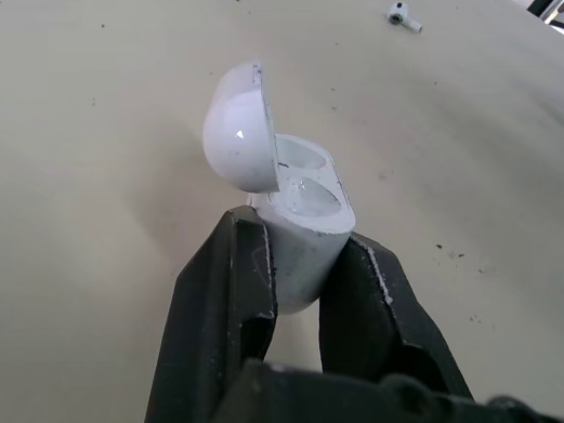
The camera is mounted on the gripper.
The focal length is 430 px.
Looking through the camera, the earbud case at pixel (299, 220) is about 7.9 centimetres away.
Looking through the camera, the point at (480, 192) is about 20.1 centimetres away.
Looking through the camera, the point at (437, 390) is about 6.1 centimetres away.
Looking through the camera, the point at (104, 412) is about 8.3 centimetres away.
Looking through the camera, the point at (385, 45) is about 28.2 centimetres away.
